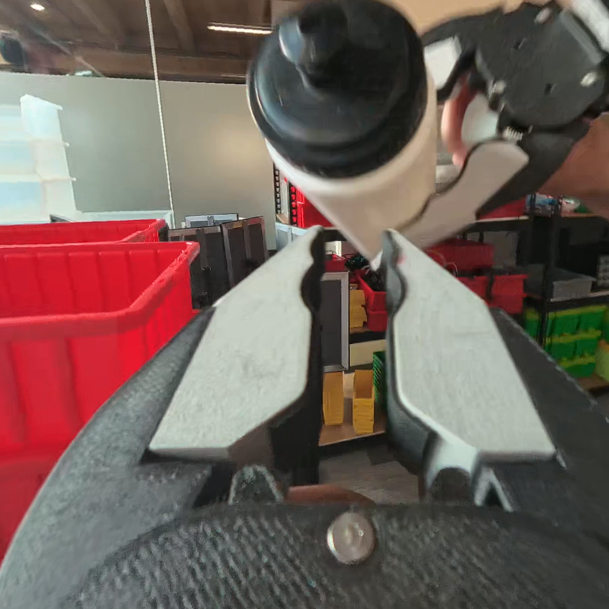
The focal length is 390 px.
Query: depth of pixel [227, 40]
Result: 86.5 inches
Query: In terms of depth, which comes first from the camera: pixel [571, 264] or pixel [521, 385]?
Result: Pixel [521, 385]
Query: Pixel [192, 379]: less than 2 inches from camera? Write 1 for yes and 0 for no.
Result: 0
